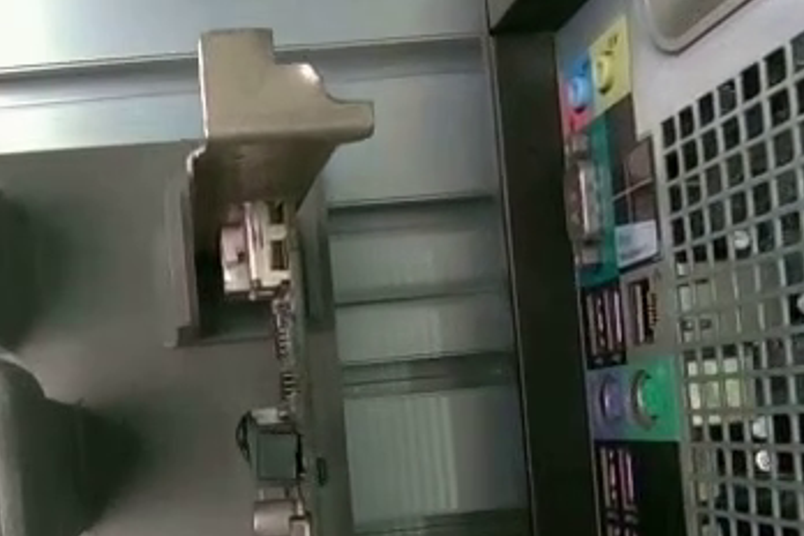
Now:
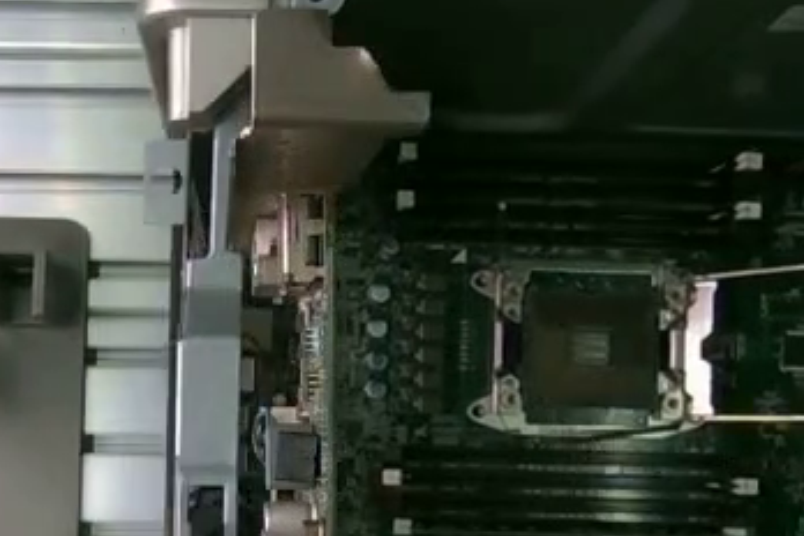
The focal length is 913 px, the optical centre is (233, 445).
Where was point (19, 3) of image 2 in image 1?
out of view
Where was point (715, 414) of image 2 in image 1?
out of view
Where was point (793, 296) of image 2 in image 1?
out of view
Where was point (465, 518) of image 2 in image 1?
out of view
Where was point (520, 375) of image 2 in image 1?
out of view
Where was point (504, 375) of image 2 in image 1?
out of view
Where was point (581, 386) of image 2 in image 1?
out of view
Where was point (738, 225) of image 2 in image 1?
out of view
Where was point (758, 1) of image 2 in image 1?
out of view
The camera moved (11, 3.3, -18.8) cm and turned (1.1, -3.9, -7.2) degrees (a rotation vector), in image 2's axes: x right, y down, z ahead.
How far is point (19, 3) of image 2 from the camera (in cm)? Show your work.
Same point in image 1: out of view, so can't triangulate
Estimated depth: about 41.6 cm
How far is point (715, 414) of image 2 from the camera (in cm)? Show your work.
Same point in image 1: out of view, so can't triangulate
Estimated depth: about 37.9 cm
